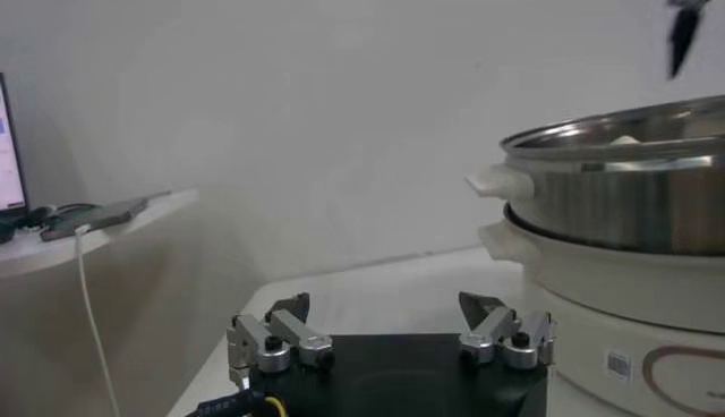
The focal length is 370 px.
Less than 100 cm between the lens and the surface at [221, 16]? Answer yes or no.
yes

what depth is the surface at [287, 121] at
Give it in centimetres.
67.1 cm.

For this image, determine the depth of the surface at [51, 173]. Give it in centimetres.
The depth is 70.5 cm.

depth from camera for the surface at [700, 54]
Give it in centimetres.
About 61.8 cm from the camera.

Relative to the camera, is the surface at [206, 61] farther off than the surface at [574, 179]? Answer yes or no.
yes

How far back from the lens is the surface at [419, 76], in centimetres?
Depth: 64.6 cm.

